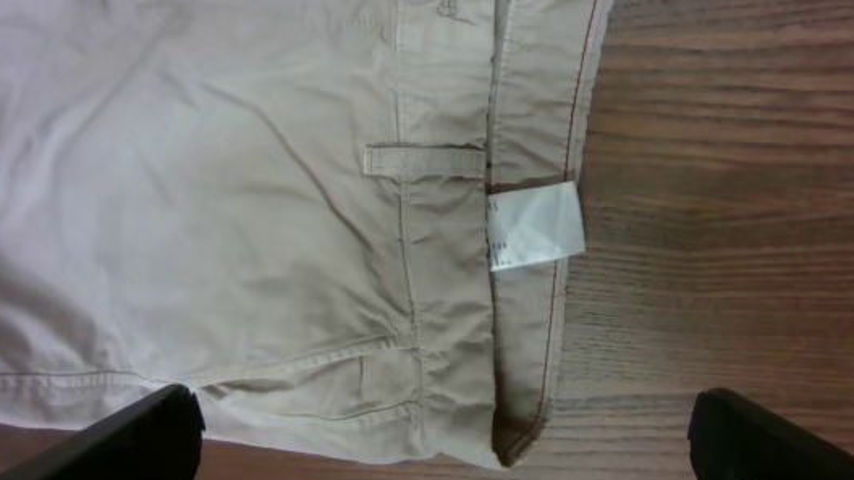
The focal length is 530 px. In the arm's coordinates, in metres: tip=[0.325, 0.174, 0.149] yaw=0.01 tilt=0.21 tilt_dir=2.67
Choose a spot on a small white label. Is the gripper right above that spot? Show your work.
Small white label: pixel (534, 215)
Spot straight below the gripper: (512, 191)
Offset right in the picture ≈ 0.011 m
Offset up in the picture ≈ -0.011 m
Picture right, in the arm's axes = (cos(yaw), sin(yaw)) = (cos(0.01), sin(0.01)) = (1.000, 0.010)
Picture up, in the arm's axes = (-sin(yaw), cos(yaw)) = (-0.010, 1.000)
Move = offset right × picture right + offset up × picture up = 0.011 × (1.000, 0.010) + (-0.011) × (-0.010, 1.000) = (0.011, -0.011) m
New position = tip + move = (0.325, 0.174) + (0.011, -0.011) = (0.336, 0.163) m
Distance to move = √(0.011² + (-0.011)²) = 0.016 m
Lined up (within 0.02 m)? 0.016 < 0.02, so yes
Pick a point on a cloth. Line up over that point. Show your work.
Cloth: pixel (232, 128)
Spot straight below the gripper: (512, 191)
Offset right in the picture ≈ -0.142 m
Offset up in the picture ≈ 0.024 m
Picture right, in the arm's axes = (cos(yaw), sin(yaw)) = (cos(0.01), sin(0.01)) = (1.000, 0.010)
Picture up, in the arm's axes = (-sin(yaw), cos(yaw)) = (-0.010, 1.000)
Move = offset right × picture right + offset up × picture up = -0.142 × (1.000, 0.010) + 0.024 × (-0.010, 1.000) = (-0.142, 0.023) m
New position = tip + move = (0.325, 0.174) + (-0.142, 0.023) = (0.183, 0.197) m
Distance to move = √((-0.142)² + 0.023²) = 0.144 m
Lined up before the move (within 0.02 m)? 0.144 ≥ 0.02, so no
